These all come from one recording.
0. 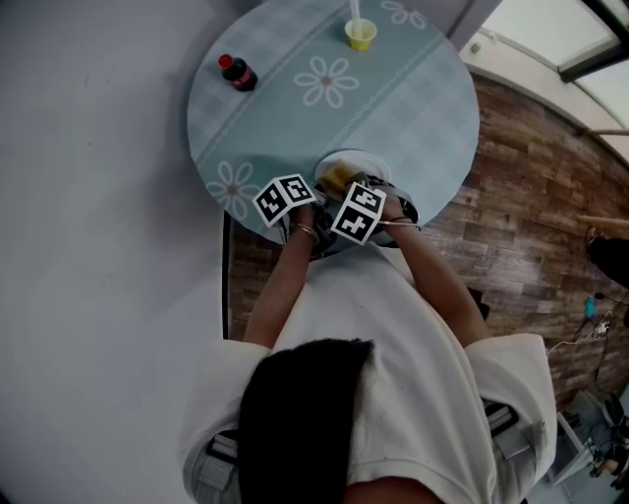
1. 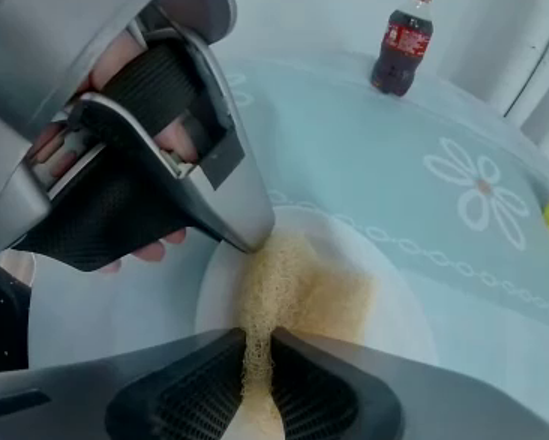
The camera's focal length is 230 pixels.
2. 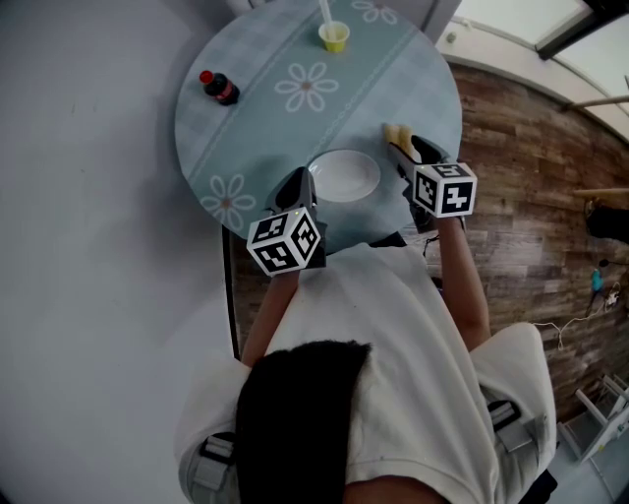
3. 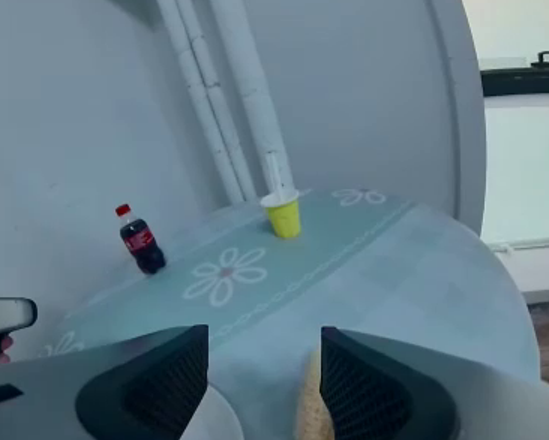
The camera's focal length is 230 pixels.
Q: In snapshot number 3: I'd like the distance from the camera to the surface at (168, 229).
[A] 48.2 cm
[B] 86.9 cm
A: B
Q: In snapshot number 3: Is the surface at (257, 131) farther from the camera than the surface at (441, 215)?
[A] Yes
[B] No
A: A
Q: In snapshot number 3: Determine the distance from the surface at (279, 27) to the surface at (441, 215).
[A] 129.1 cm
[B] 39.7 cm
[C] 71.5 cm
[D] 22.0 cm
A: C
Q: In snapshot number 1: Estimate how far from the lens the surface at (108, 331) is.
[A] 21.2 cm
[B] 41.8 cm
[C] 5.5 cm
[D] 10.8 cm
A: D
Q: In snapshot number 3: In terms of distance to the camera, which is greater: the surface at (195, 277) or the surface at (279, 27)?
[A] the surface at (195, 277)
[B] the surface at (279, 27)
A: B
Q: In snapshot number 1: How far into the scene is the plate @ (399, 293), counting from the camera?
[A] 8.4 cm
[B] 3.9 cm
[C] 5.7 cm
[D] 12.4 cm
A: D
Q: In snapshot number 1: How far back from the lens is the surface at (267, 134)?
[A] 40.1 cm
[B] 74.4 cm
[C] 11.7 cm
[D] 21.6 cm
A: D
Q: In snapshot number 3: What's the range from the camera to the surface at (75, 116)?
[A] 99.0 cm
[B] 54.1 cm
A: B
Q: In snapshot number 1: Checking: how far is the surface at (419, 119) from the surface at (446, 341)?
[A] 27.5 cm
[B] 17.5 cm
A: A
